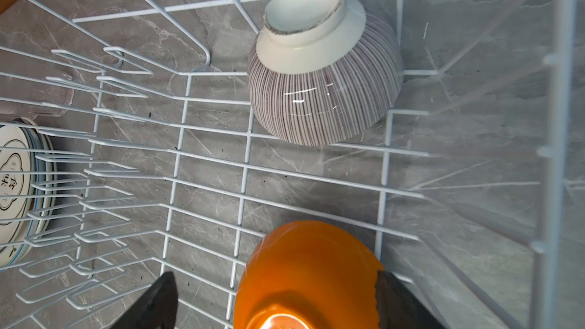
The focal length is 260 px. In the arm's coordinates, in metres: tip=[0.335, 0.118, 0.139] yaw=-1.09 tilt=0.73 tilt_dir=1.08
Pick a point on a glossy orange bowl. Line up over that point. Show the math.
Glossy orange bowl: pixel (306, 315)
Where the gripper would land: (325, 237)
Offset right in the picture ≈ -0.003 m
Offset up in the picture ≈ -0.029 m
Picture right, in the arm's axes = (cos(yaw), sin(yaw)) = (cos(-1.09), sin(-1.09)) = (0.462, -0.887)
Picture up, in the arm's axes = (-sin(yaw), cos(yaw)) = (0.887, 0.462)
Move = offset right × picture right + offset up × picture up = -0.003 × (0.462, -0.887) + (-0.029) × (0.887, 0.462) = (-0.027, -0.011) m
New position = tip + move = (0.335, 0.118) + (-0.027, -0.011) = (0.308, 0.107) m
Distance to move = √((-0.027)² + (-0.011)²) = 0.029 m
Lined up before the move (within 0.02 m)? 0.029 ≥ 0.02, so no
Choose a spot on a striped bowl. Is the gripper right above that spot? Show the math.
Striped bowl: pixel (326, 71)
Where the gripper would land: (325, 237)
Offset right in the picture ≈ 0.009 m
Offset up in the picture ≈ 0.090 m
Picture right, in the arm's axes = (cos(yaw), sin(yaw)) = (cos(-1.09), sin(-1.09)) = (0.462, -0.887)
Picture up, in the arm's axes = (-sin(yaw), cos(yaw)) = (0.887, 0.462)
Move = offset right × picture right + offset up × picture up = 0.009 × (0.462, -0.887) + 0.090 × (0.887, 0.462) = (0.084, 0.034) m
New position = tip + move = (0.335, 0.118) + (0.084, 0.034) = (0.419, 0.152) m
Distance to move = √(0.084² + 0.034²) = 0.091 m
Lined up (within 0.02 m)? 0.091 ≥ 0.02, so no
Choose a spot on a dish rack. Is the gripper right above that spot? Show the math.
Dish rack: pixel (92, 249)
Where the gripper would land: (325, 237)
Offset right in the picture ≈ -0.332 m
Offset up in the picture ≈ -0.061 m
Picture right, in the arm's axes = (cos(yaw), sin(yaw)) = (cos(-1.09), sin(-1.09)) = (0.462, -0.887)
Picture up, in the arm's axes = (-sin(yaw), cos(yaw)) = (0.887, 0.462)
Move = offset right × picture right + offset up × picture up = -0.332 × (0.462, -0.887) + (-0.061) × (0.887, 0.462) = (-0.207, 0.266) m
New position = tip + move = (0.335, 0.118) + (-0.207, 0.266) = (0.128, 0.384) m
Distance to move = √((-0.207)² + 0.266²) = 0.337 m
Lined up (within 0.02 m)? 0.337 ≥ 0.02, so no
